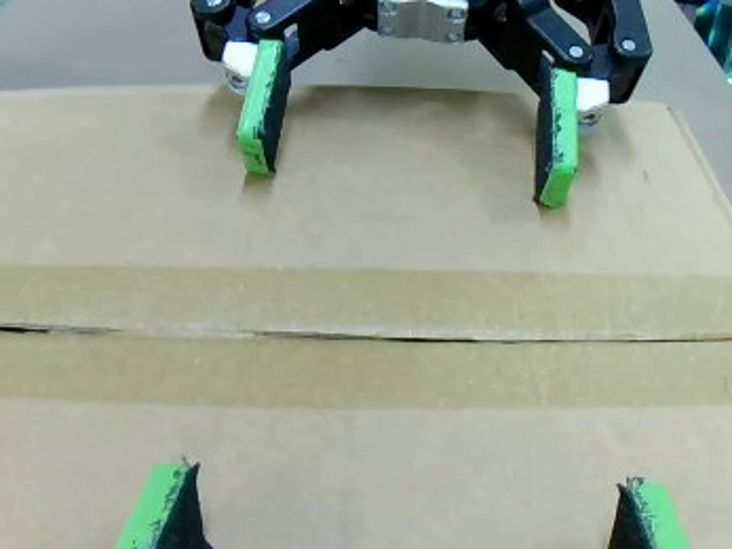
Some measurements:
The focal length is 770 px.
1. i need the depth for the spot at pixel (372, 334)
Report lengths in inches. A rough figure will do.
about 8 in
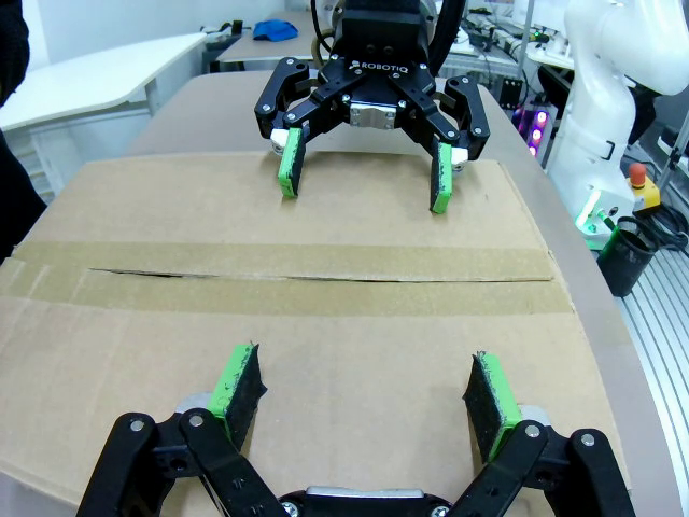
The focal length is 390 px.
2. i need the depth for the spot at pixel (347, 448)
Report lengths in inches. A rough figure will do.
about 5 in
